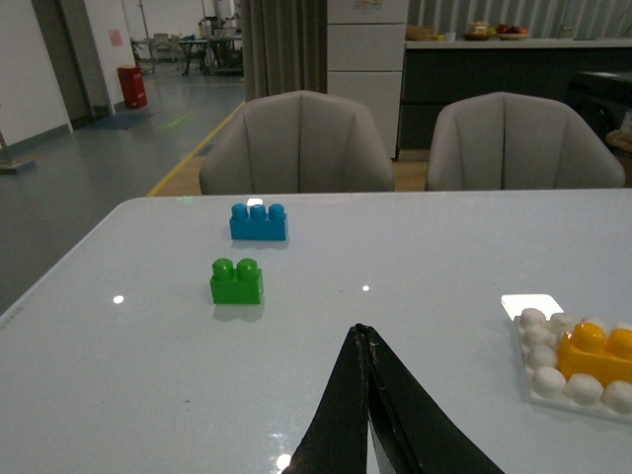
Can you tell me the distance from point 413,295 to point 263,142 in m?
0.648

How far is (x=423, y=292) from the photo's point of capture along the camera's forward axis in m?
0.555

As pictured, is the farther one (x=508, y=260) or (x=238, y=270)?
(x=508, y=260)

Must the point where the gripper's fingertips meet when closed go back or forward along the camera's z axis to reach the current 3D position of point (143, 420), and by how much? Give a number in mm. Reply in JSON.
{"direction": "forward", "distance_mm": 281}

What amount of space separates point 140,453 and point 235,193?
0.741m

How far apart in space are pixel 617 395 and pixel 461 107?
32.04 inches

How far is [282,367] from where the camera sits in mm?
437

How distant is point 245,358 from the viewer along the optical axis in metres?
0.449

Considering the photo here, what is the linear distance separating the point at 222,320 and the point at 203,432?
6.32 inches

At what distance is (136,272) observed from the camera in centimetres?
61.6

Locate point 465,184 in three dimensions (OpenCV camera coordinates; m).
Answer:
(0.390, -0.153, 1.026)

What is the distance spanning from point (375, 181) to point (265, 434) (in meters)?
0.699

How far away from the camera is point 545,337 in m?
0.432

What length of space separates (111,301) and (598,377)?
0.590 m

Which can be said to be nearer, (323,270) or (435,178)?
(323,270)

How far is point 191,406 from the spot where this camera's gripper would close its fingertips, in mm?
353

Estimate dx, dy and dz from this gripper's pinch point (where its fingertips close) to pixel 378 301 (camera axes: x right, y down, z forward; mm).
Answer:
(77, 59, 439)

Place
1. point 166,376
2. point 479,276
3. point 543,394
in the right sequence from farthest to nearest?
1. point 479,276
2. point 166,376
3. point 543,394

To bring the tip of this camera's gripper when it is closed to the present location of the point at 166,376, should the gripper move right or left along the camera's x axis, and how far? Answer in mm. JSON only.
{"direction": "left", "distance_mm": 173}

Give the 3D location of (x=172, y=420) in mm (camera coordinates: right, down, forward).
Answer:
(-140, 173, 382)

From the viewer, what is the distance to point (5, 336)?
49.5 cm

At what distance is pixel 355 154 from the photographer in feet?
3.248

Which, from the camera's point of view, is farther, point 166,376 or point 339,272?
point 339,272

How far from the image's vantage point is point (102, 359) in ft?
1.495

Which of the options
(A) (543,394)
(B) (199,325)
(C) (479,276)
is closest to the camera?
(A) (543,394)

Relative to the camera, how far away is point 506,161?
1.040 metres

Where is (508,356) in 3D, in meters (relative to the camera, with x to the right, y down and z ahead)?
(0.216, 0.129, 0.442)
